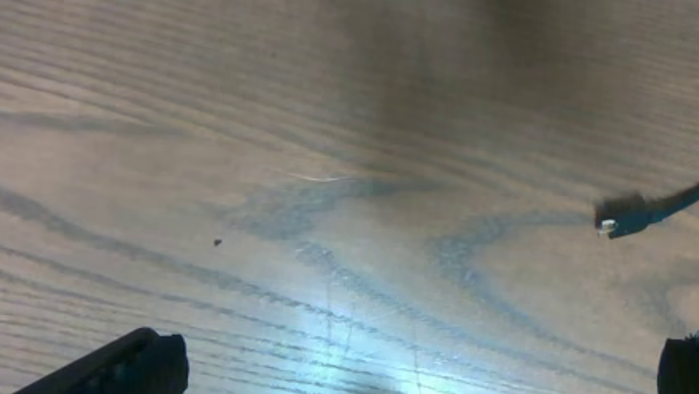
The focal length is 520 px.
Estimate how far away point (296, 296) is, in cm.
27.4
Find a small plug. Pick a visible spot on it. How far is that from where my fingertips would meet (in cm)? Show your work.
Where the fingertips would meet: at (422, 362), depth ≈ 9.5 cm
Small plug: at (622, 214), depth ≈ 28.2 cm
Forward = object depth - fingertip depth = 28.2 - 9.5 = 18.7 cm
Right of the fingertips ≈ 10.6 cm
Down from the fingertips ≈ -1.3 cm
Straight-line distance = √(forward² + right² + down²) = √(18.7² + 10.6² + (-1.3)²) = 21.5 cm
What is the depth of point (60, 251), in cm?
27.3
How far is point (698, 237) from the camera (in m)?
0.283
